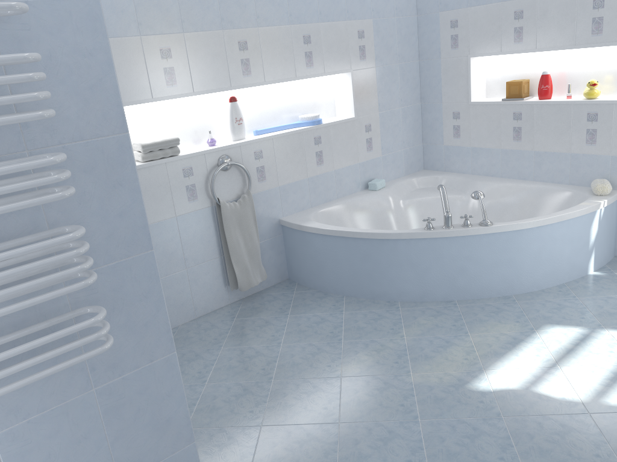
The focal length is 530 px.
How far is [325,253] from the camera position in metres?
3.38

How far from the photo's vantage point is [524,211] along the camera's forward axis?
3.75 meters

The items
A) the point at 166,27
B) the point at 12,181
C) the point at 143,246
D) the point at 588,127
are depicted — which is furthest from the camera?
the point at 588,127

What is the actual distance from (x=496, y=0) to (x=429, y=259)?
1.90m

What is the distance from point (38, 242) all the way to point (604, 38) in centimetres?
329

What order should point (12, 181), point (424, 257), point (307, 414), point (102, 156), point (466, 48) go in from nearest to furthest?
point (12, 181)
point (102, 156)
point (307, 414)
point (424, 257)
point (466, 48)

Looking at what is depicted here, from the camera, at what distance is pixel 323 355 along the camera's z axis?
9.05 ft

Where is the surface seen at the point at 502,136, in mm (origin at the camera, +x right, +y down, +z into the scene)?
(1412, -685, 3883)

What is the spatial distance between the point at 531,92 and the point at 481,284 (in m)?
1.59

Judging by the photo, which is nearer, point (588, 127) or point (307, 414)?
point (307, 414)

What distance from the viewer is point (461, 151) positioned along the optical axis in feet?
13.7

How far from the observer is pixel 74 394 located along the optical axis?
144cm

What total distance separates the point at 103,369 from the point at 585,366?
6.77 feet

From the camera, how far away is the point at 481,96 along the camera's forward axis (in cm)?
406

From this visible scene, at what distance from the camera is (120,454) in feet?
5.13

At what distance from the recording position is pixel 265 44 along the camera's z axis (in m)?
3.31

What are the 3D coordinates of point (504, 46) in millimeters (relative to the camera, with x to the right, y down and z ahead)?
(1351, -1272, 3680)

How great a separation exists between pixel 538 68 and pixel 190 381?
3091mm

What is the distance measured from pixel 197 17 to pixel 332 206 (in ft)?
5.02

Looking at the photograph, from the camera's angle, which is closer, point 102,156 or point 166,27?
point 102,156

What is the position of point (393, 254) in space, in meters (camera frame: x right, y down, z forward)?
(0.50, 0.14, 3.15)

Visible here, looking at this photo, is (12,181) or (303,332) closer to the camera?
(12,181)

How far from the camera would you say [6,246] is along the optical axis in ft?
4.04
